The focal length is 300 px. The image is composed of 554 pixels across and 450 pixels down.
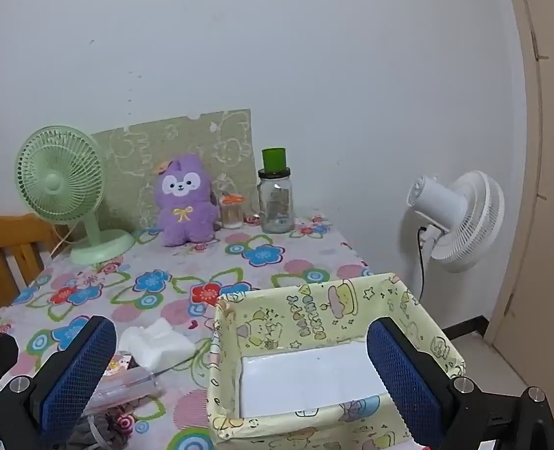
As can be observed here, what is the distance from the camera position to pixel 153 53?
2.042 feet

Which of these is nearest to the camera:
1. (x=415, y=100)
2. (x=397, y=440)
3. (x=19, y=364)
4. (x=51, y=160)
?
(x=397, y=440)

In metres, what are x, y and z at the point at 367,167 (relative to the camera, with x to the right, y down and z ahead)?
(0.259, -0.160, 0.823)

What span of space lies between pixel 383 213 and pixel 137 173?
2.314ft

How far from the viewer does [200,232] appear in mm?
658

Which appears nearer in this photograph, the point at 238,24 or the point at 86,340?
the point at 86,340

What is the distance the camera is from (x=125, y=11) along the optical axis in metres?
0.563

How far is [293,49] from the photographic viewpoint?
0.681 meters

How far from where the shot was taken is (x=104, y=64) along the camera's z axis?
603 mm

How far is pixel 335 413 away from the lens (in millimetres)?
165

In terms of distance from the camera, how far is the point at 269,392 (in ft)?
0.923

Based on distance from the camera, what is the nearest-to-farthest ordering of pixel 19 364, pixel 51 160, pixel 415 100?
pixel 19 364, pixel 51 160, pixel 415 100

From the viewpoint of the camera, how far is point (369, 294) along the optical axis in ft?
1.030

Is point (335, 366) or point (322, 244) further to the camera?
point (322, 244)

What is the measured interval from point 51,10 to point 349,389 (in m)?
1.048

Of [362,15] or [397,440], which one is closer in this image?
[397,440]

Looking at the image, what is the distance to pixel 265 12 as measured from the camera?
63.4 cm

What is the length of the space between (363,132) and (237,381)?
711 millimetres

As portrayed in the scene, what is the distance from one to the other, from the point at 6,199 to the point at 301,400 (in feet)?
3.150

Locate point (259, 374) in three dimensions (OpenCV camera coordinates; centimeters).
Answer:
(-1.6, 16.3, 30.3)

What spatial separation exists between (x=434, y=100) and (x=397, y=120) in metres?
0.163

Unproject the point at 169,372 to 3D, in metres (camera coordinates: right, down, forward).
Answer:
(-0.124, 0.176, 0.314)

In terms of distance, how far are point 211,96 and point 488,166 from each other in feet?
3.130
